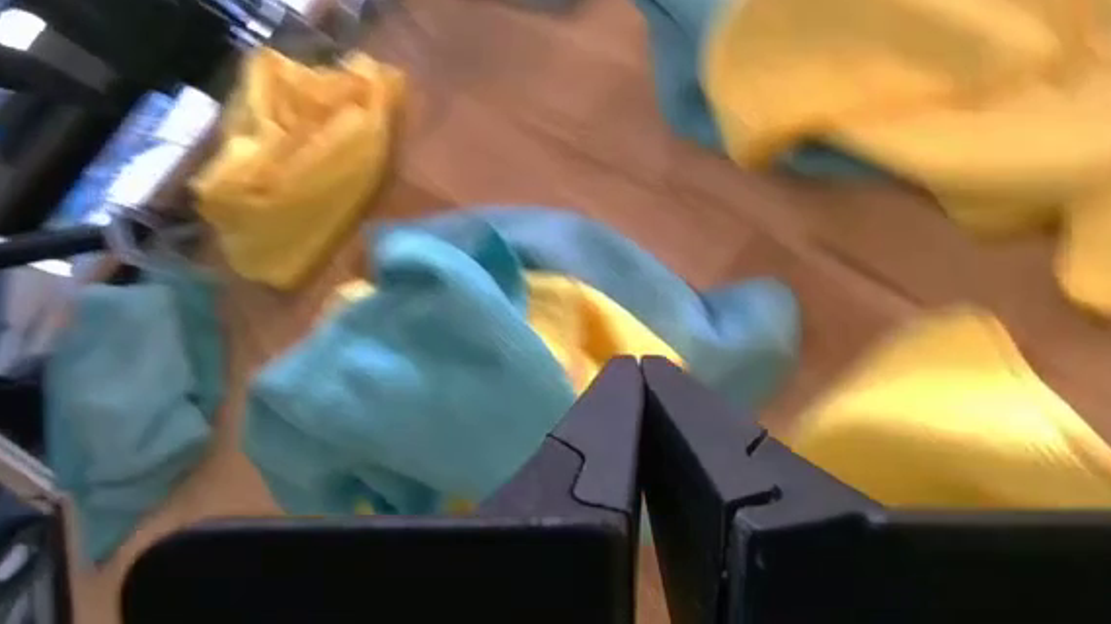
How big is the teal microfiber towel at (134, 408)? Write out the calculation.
Actual size ≈ 17.9 cm
Endpoints: (134, 285), (134, 529)
Apparent size = 529 - 285 = 244 px
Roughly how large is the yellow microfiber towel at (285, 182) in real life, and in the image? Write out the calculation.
Actual size ≈ 17.1 cm
Endpoints: (243, 276), (337, 68)
Apparent size = √((337 - 243)² + (276 - 68)²) = 228 px
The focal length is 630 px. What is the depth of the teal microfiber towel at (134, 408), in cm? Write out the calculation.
Depth = focal length · actual size / apparent size = 630 · 17.9 / 244 = 46.2 cm
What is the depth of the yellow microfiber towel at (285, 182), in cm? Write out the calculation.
Depth = focal length · actual size / apparent size = 630 · 17.1 / 228 = 47.2 cm
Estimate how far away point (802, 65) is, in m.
0.263
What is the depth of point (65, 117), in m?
0.823
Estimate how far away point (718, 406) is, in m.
0.083
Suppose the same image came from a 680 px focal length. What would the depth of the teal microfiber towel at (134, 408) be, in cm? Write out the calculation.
Depth = focal length · actual size / apparent size = 680 · 17.9 / 244 = 49.9 cm
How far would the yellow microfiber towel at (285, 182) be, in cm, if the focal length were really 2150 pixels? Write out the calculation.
Depth = focal length · actual size / apparent size = 2150 · 17.1 / 228 = 161.2 cm
